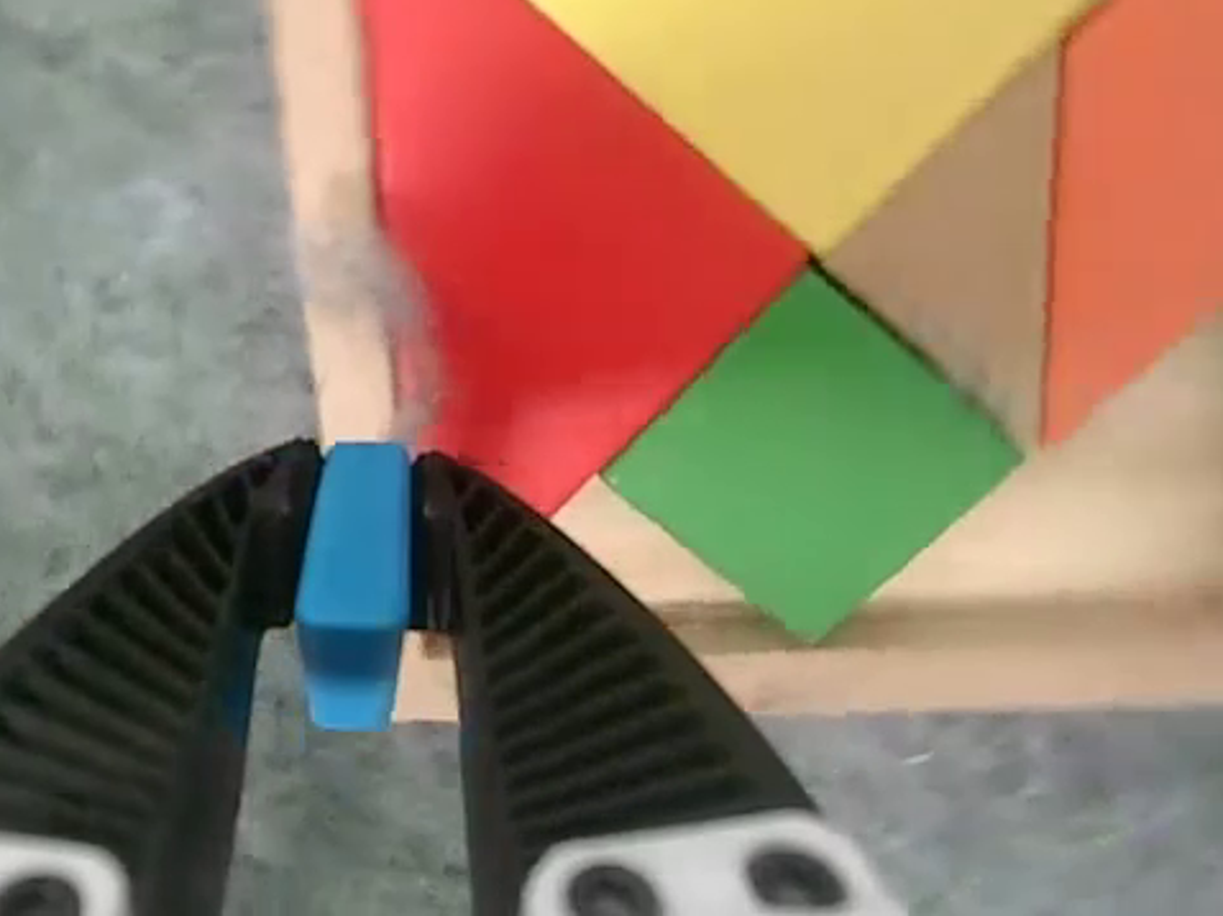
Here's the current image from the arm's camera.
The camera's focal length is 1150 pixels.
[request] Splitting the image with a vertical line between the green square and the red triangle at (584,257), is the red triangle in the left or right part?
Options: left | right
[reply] left
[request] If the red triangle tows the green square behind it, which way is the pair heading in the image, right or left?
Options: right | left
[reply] left
